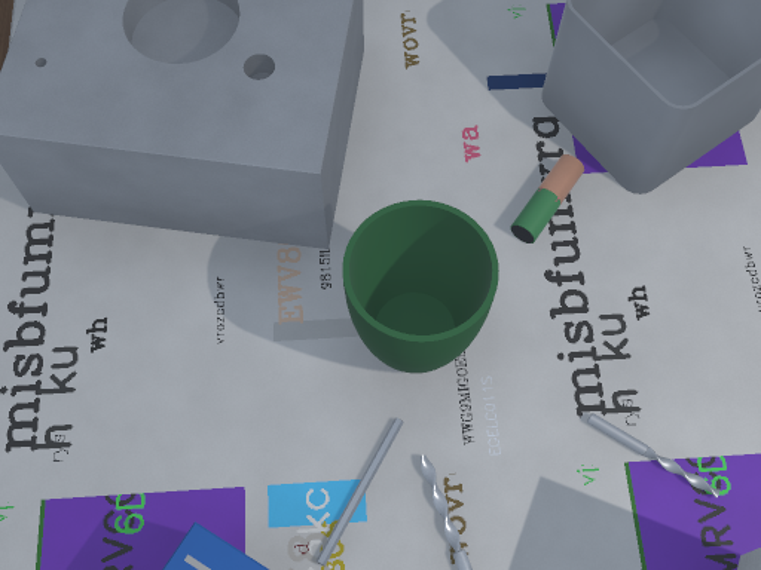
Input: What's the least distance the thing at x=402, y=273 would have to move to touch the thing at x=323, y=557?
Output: 2.1cm
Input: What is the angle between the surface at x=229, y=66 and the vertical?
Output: 90 degrees
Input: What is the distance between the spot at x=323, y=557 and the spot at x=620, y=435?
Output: 14.6cm
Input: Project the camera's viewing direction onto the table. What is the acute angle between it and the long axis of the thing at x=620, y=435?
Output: 57 degrees
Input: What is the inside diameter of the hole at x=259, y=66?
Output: 1.5cm
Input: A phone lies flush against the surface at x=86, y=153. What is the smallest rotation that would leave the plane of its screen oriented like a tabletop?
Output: 90 degrees
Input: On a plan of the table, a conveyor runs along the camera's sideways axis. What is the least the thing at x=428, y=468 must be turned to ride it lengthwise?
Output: 71 degrees
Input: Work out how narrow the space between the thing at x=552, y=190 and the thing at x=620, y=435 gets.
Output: 9.0cm
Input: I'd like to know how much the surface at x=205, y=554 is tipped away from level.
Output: 0 degrees
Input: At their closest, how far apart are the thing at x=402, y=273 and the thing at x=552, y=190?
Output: 4.6cm
